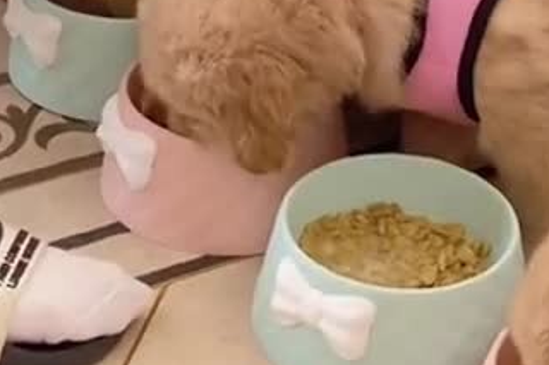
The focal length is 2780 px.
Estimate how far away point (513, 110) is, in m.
1.56
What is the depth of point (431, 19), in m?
1.55
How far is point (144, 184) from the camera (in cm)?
162.3
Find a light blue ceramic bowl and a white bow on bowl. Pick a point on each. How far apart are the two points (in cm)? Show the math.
Light blue ceramic bowl: at (386, 319), depth ≈ 147.8 cm
White bow on bowl: at (323, 312), depth ≈ 148.6 cm
Difference in the image plane ≈ 3.4 cm
Depth difference = 148.6 − 147.8 = 0.8 cm
Distance = √(difference in the image plane² + depth difference²) = √(3.4² + 0.8²) = 3.5 cm
